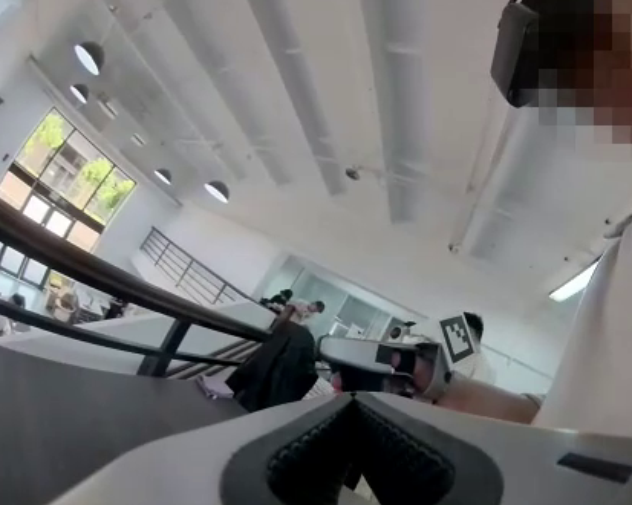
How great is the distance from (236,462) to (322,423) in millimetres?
34

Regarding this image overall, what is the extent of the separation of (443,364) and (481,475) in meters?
0.221

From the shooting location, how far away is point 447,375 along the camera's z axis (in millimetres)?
209

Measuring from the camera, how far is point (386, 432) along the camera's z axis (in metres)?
0.067

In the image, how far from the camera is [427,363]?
0.734 ft

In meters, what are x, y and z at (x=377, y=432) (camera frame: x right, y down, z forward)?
(0.022, 0.071, 0.073)

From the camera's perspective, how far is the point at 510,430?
44 mm

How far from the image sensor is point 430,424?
0.059 metres

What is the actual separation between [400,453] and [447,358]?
0.202 metres

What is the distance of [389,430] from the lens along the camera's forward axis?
0.066 metres

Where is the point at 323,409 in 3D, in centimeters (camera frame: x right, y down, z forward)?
(0.1, 6.3, 8.1)

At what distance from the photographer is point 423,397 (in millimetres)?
218

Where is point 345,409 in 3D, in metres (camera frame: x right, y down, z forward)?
(0.010, 0.066, 0.084)

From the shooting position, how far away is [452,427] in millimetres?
55

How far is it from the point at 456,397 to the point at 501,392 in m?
0.081

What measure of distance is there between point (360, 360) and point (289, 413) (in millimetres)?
160

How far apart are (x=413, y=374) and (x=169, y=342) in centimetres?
82.4

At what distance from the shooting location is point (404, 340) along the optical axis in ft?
0.863
